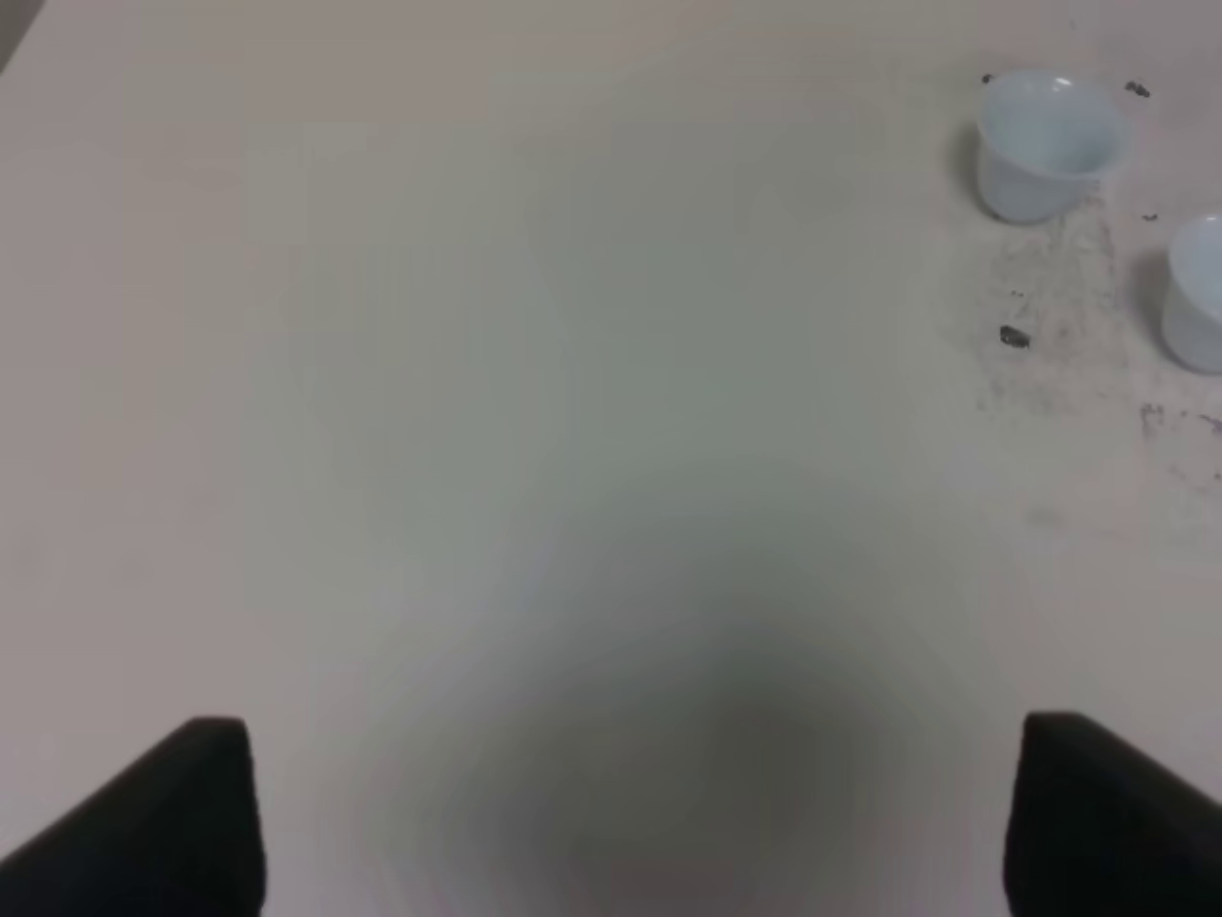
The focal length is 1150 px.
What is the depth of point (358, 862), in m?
0.326
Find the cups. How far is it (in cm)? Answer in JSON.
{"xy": [1041, 144], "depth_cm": 46.1}
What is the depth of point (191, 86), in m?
0.484
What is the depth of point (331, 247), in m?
0.444
